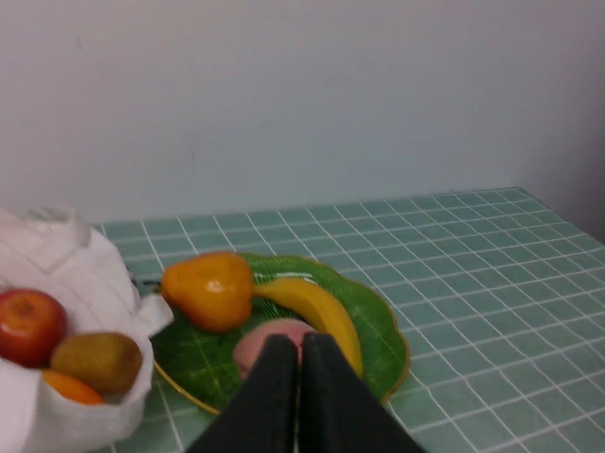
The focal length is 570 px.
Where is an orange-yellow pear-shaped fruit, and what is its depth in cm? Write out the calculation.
Pixel: (209, 290)
Edges: (198, 256), (223, 331)
Apparent span = sqrt((223 - 198)**2 + (331 - 256)**2) = 79 px
Physical span ~ 7.3 cm
Distance from the camera = focal length * physical span / apparent span = 570 * 7.3 / 79 = 52.7 cm
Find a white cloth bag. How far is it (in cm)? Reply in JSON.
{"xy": [3, 245], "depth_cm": 50.4}
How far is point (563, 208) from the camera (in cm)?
112.4
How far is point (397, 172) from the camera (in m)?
0.878
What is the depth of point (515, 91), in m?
0.886
